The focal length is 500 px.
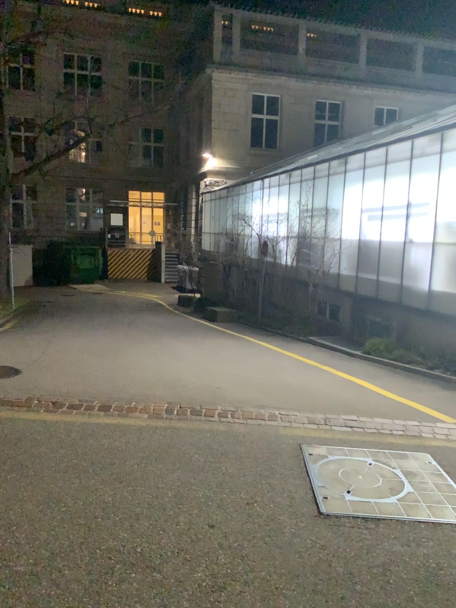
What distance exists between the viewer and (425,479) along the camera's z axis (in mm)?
3734

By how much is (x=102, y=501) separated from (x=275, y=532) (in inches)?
43.5

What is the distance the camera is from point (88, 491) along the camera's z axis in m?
3.30

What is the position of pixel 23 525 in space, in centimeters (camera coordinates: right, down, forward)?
(-116, 130, 289)

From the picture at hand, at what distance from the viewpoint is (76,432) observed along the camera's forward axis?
424 centimetres

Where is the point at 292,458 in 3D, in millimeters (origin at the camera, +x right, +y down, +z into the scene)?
(517, 1279, 4004)

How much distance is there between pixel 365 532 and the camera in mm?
3016

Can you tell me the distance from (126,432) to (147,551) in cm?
167

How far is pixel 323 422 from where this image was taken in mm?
4766

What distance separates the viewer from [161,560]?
2.65m

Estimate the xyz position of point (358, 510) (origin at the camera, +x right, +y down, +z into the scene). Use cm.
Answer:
(85, 137, 324)

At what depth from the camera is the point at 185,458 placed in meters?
3.90

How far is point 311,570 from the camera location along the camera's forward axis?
2646 millimetres

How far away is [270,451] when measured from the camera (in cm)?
412
